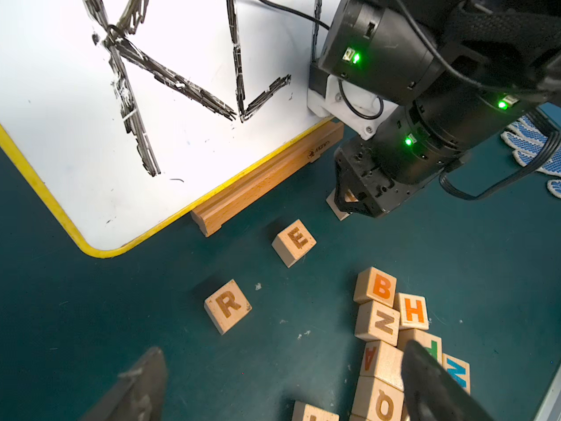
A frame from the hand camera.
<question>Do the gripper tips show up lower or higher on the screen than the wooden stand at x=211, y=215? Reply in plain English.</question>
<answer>The gripper tips are lower in the image.</answer>
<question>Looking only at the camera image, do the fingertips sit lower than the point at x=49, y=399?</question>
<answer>No.</answer>
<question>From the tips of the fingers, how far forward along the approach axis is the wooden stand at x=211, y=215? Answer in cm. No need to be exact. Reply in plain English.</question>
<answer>Roughly 14 cm.</answer>
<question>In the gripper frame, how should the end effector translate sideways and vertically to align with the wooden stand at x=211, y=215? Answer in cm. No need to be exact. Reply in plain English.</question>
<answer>Go 6 cm left and 5 cm down.</answer>
